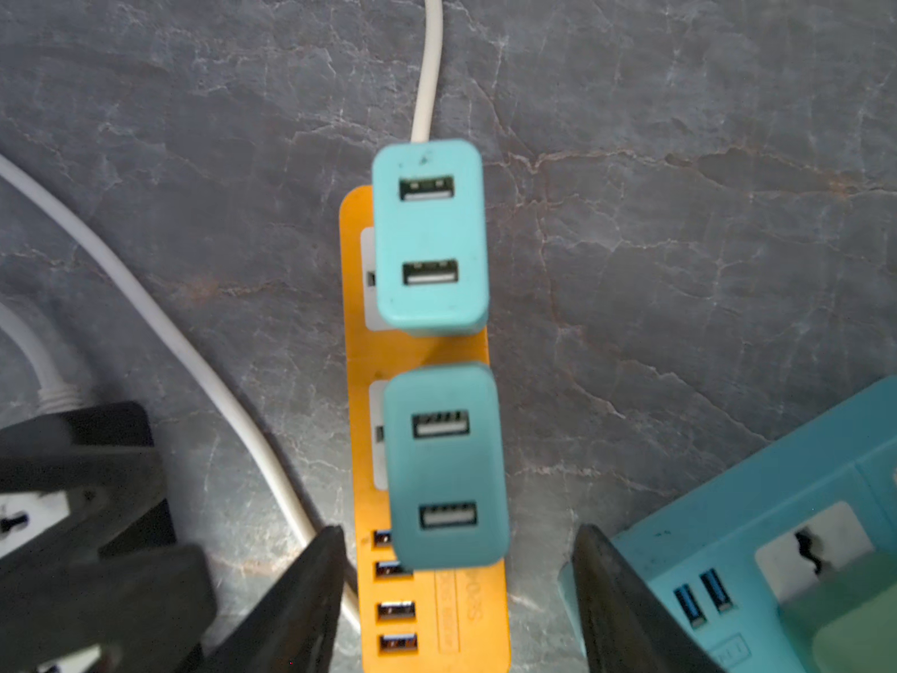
Question: Calculate the tool-frame translation, excluding approach, that aligns the gripper with the teal adapter at (442, 421). Roughly is fine.
Answer: 2 mm left, 33 mm up

Question: You're trying to reach the blue power strip at (692, 546). Move left or right?
Answer: Right

Question: Robot self-check: advance 50 mm in gripper direction; still short of the blue power strip at (692, 546)?
Answer: No

Question: Report the distance the teal adapter at (442, 421) lies ahead of the fingertips along the gripper's heading. Roughly is fine.
Answer: 5 mm

